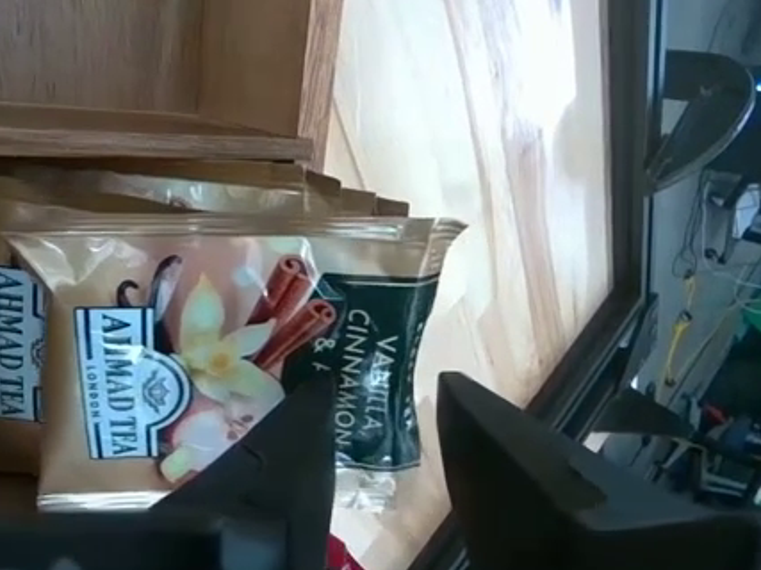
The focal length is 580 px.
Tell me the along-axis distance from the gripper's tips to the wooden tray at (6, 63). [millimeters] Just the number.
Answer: 27
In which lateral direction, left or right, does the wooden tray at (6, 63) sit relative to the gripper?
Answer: left
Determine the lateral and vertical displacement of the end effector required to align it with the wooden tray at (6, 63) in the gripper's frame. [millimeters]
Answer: 75 to the left, 58 up
